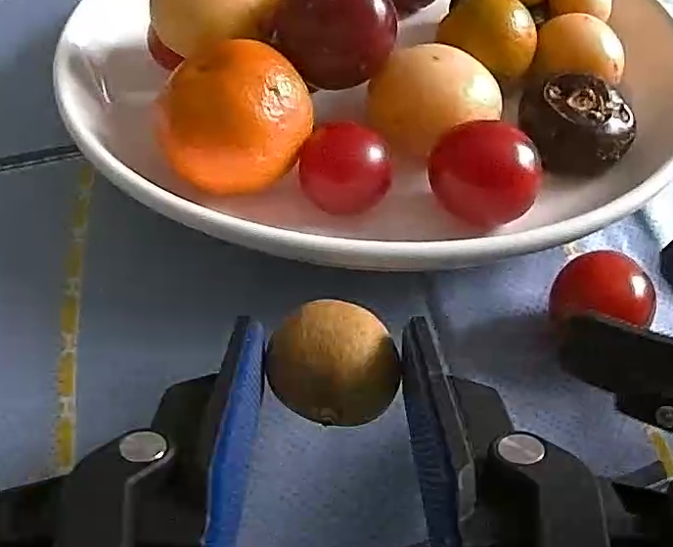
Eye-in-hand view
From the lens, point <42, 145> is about 21.6 centimetres away.
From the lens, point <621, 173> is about 18.1 centimetres away.
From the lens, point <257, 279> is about 18.0 centimetres away.
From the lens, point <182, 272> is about 18.1 centimetres away.
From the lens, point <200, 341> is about 16.7 centimetres away.
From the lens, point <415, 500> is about 14.1 centimetres away.
